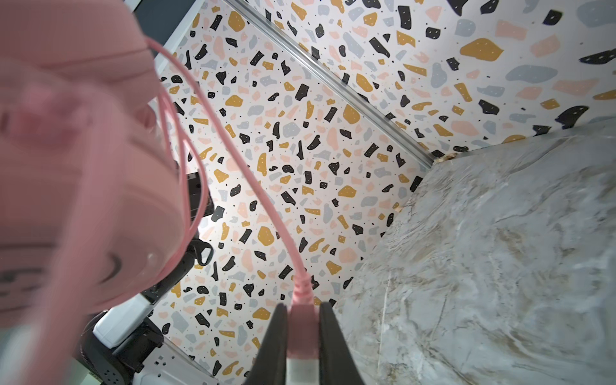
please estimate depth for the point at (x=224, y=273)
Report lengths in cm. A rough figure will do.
76
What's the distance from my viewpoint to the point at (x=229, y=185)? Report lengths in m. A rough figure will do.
0.77
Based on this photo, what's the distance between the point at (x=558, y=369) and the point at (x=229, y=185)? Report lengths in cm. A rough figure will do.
78
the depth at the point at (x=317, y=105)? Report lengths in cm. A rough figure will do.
76
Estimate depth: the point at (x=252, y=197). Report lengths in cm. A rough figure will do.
77
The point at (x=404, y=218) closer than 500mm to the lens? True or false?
False
